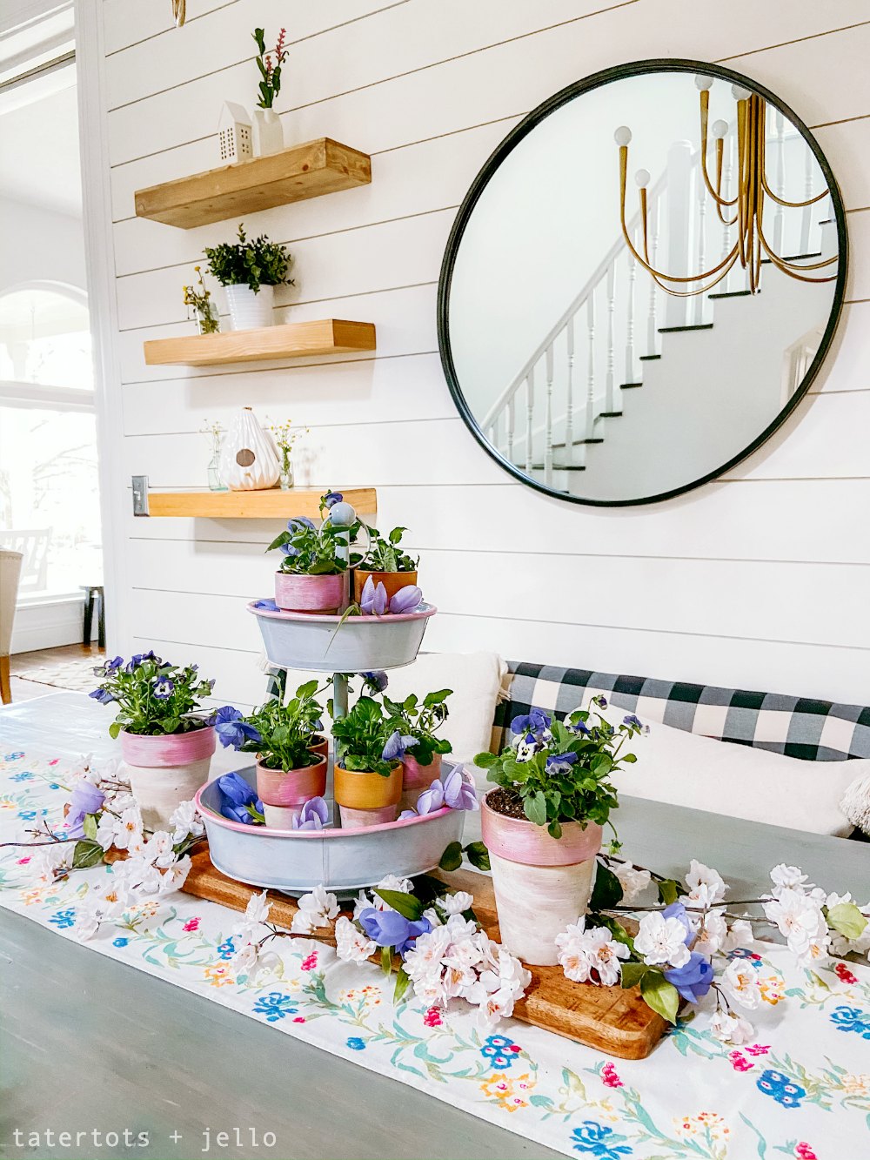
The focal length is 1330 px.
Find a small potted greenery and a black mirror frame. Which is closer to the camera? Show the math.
Small potted greenery: at (549, 821), depth ≈ 123.3 cm
Black mirror frame: at (493, 170), depth ≈ 235.1 cm
Comparison: 123.3 < 235.1
Closer to the camera: small potted greenery
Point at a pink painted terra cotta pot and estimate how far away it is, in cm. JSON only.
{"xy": [538, 881], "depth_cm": 125.0}
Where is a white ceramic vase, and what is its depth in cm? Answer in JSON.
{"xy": [249, 455], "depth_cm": 266.2}
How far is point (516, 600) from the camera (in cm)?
245.0
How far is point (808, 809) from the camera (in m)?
1.814
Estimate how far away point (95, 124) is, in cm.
307.9
